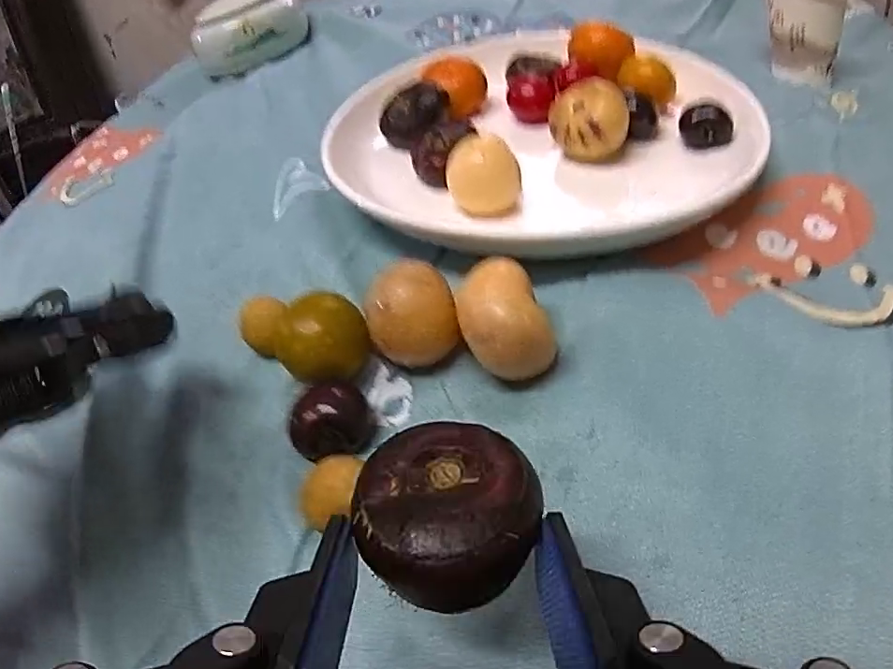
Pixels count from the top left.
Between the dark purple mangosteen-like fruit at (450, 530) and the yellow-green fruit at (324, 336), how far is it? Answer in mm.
129 mm
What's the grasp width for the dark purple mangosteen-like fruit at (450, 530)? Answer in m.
0.040 m
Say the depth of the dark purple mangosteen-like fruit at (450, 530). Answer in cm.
10.8 cm
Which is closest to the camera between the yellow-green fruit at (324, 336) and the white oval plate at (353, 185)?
the yellow-green fruit
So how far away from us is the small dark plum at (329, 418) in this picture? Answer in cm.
20.3 cm
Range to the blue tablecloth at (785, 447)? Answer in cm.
17.7 cm
